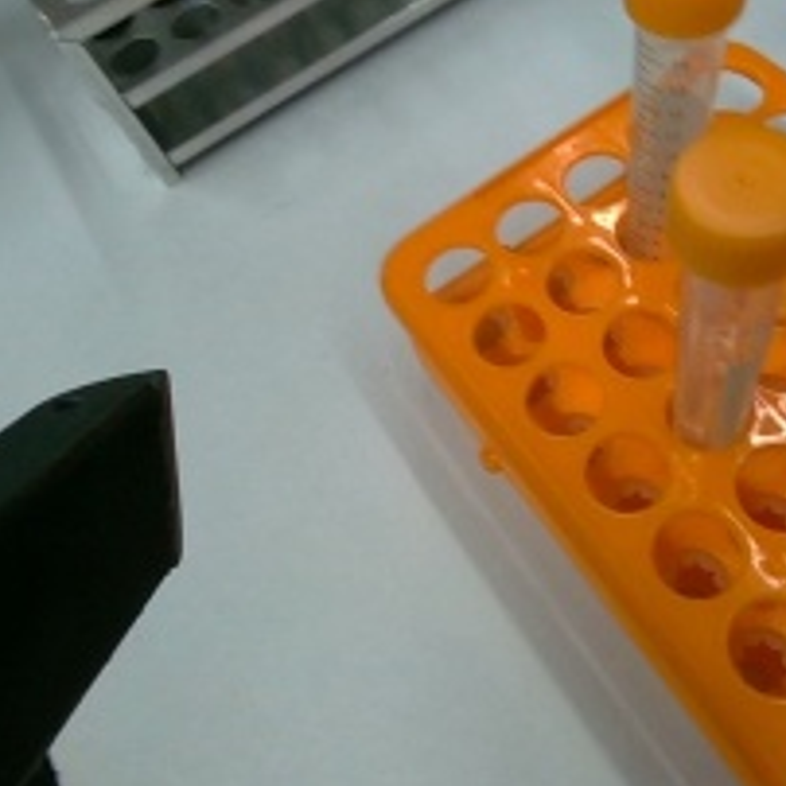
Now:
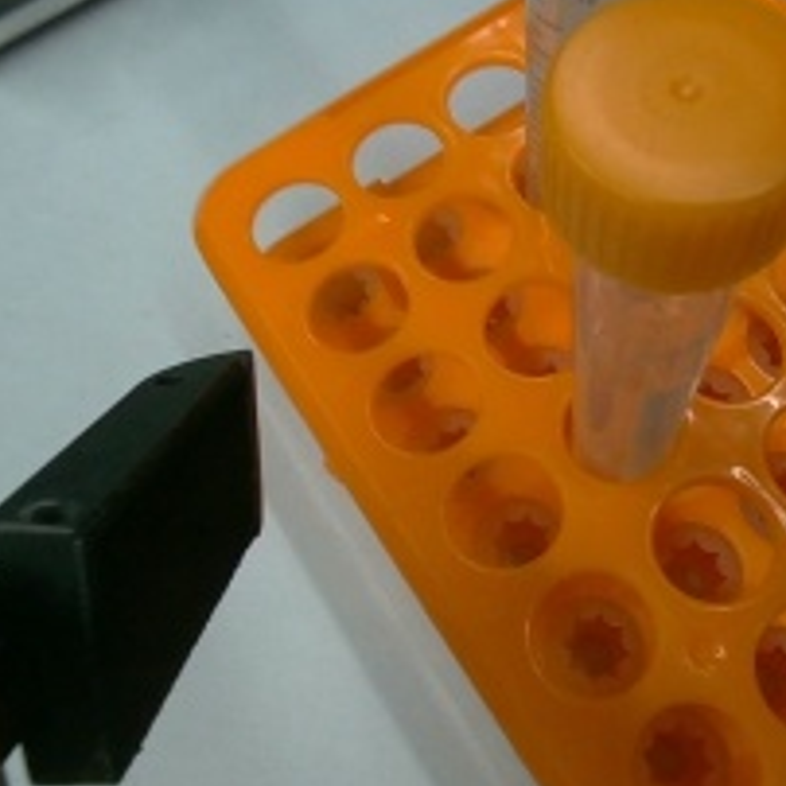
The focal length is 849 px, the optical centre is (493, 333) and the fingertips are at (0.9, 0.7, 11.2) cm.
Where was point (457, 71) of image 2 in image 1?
[570, 161]
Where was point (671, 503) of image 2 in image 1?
[746, 465]
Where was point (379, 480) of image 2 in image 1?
[535, 456]
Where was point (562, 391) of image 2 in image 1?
[663, 387]
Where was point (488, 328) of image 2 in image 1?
[605, 346]
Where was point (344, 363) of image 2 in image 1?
[502, 374]
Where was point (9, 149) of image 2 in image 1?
[204, 233]
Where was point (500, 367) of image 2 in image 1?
[616, 373]
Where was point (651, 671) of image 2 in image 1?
[739, 578]
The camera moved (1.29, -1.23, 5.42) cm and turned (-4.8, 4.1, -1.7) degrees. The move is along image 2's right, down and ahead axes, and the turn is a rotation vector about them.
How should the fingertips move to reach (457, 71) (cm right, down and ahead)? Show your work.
In image 1: (570, 161)
Lens distortion: small
With the camera's turn undone = (570, 161) rotated by (4.8, -4.1, 1.7) degrees = (516, 88)
Disparity in x = 516 − 457 = 59 px
Pixels from centre = 516 − 493 = 23 px
Depth = (focal length × move right − pixels from centre × move ahead) ÷ disparity = (849 × 1.29 − 23 × 5.42) ÷ 59 = (1095.21 − 124.66) ÷ 59 = 970.55 ÷ 59 = 16.4 cm
Right of the camera = (x − centre x) × depth ÷ focal length = (457 − 493) × 16.4 ÷ 849 = -0.7 cm
Down from the camera = (y − centre y) × depth ÷ focal length = (71 − 333) × 16.4 ÷ 849 = -5.1 cm
From the fingertips = (right, down, depth) − fingertips = (-0.7, -5.1, 16.4) − (0.9, 0.7, 11.2) = (-1.6, -5.8, 5.2) cm
Between the fingers? no
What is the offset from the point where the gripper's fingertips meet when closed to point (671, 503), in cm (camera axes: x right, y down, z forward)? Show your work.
In image 1: (746, 465)
Lens distortion: small
With the camera's turn undone = (746, 465) rotated by (4.8, -4.1, 1.7) degrees = (676, 398)
Disparity in y = 398 − 503 = -105 px
Pixels from centre = 398 − 333 = 65 px
Depth = (focal length × move down − pixels from centre × move ahead) ÷ disparity = (849 × (-1.23) − 65 × 5.42) ÷ (-105) = (-1044.27 − 352.3) ÷ (-105) = -1396.57 ÷ (-105) = 13.3 cm
Right of the camera = (x − centre x) × depth ÷ focal length = (671 − 493) × 13.3 ÷ 849 = 2.8 cm
Down from the camera = (y − centre y) × depth ÷ focal length = (503 − 333) × 13.3 ÷ 849 = 2.7 cm
From the fingertips = (right, down, depth) − fingertips = (2.8, 2.7, 13.3) − (0.9, 0.7, 11.2) = (1.9, 2.0, 2.1) cm
Between the fingers? no
